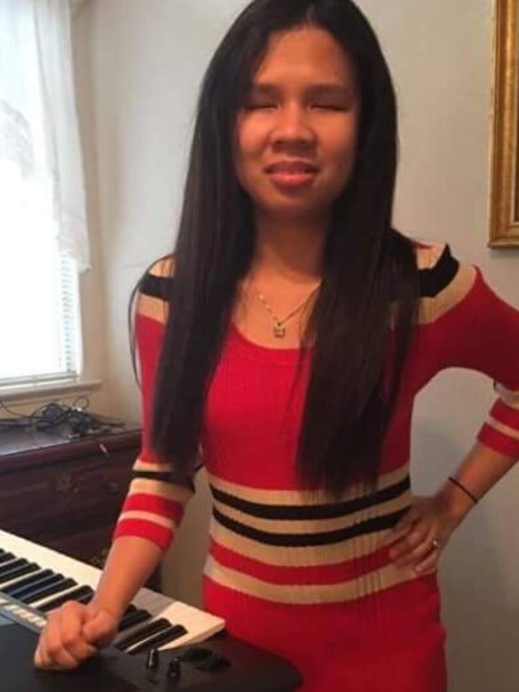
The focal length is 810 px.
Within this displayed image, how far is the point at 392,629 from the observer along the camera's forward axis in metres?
0.93

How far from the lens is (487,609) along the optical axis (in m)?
1.70

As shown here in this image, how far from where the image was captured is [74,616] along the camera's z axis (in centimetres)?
83

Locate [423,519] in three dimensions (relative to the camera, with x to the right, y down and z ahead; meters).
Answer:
(0.20, 0.22, 1.00)

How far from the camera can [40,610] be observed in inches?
40.3

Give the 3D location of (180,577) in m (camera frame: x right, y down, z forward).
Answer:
(-0.24, 0.70, 2.41)

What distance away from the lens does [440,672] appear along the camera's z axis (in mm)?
973

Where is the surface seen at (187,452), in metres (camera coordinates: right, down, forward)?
(-0.09, 0.13, 0.99)

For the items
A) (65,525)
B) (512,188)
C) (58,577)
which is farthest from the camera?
(65,525)

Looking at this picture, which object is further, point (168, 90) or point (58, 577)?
point (168, 90)

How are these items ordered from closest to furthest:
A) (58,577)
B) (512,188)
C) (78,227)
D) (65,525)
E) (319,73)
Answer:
(319,73) < (58,577) < (512,188) < (65,525) < (78,227)

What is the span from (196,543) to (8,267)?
970mm

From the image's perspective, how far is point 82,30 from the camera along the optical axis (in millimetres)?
2435

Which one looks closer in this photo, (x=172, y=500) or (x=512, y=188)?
(x=172, y=500)

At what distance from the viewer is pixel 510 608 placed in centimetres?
167

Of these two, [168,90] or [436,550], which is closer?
[436,550]

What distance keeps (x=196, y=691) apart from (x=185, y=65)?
5.90ft

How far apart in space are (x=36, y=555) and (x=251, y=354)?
1.81 ft

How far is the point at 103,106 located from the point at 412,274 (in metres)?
1.77

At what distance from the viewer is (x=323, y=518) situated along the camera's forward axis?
913 mm

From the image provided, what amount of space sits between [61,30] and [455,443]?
1559mm

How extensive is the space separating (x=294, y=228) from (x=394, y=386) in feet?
0.73

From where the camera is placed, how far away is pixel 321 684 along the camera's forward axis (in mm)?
922
